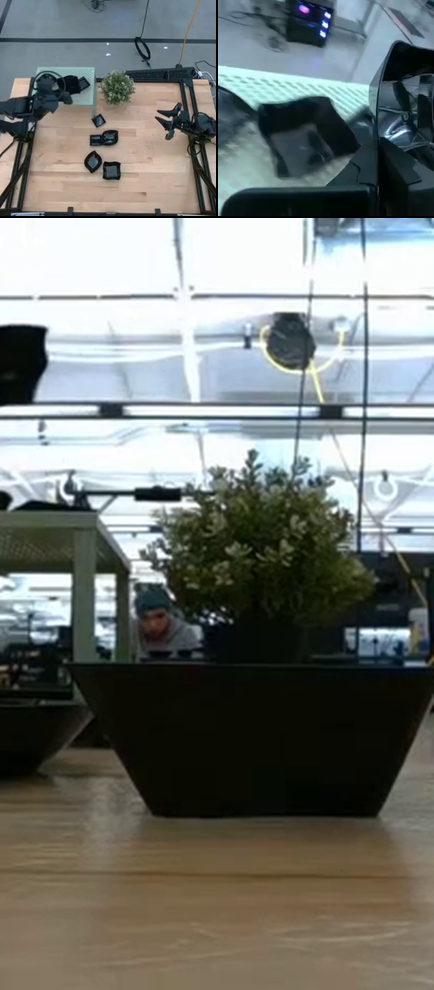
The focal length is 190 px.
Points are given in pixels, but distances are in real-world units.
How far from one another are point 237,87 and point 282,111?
0.292 ft

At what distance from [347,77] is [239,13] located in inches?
58.01

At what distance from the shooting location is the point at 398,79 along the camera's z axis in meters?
0.16

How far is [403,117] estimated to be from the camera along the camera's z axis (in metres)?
0.15

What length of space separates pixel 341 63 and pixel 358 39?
850mm

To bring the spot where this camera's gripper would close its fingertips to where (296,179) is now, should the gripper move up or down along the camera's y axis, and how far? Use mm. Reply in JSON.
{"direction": "down", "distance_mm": 48}

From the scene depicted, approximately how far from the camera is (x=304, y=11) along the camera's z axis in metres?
2.12

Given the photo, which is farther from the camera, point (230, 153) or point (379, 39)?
point (379, 39)

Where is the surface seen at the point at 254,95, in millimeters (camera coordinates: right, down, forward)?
(-88, -16, 261)

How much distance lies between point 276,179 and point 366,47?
9.076 ft

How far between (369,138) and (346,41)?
8.738 ft

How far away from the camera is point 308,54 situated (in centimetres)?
220.4

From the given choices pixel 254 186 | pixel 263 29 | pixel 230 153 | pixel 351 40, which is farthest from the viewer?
pixel 351 40

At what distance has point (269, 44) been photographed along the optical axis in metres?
2.14

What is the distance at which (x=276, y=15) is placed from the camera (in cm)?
258.9

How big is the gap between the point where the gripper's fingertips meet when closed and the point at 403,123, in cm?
5.9

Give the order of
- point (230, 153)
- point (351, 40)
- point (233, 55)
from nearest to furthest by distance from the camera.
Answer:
point (230, 153)
point (233, 55)
point (351, 40)

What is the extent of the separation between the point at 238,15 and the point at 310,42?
33.89 inches

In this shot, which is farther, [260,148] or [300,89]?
[300,89]

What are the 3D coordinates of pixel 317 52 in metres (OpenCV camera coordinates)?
(-0.084, -0.650, 2.296)

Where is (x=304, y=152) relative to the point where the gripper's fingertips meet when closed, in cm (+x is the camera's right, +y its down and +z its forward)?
(-4.8, 2.4, 9.2)

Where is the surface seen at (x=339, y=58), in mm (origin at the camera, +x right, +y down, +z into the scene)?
(167, -587, 2315)

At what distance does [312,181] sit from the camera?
0.19 m

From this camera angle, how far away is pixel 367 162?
0.237 feet

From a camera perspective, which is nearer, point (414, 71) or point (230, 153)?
point (414, 71)

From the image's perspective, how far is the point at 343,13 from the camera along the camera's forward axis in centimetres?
299.6

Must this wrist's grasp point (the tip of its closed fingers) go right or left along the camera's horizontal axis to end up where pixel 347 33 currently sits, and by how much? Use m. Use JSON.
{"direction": "right", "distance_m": 0.294}
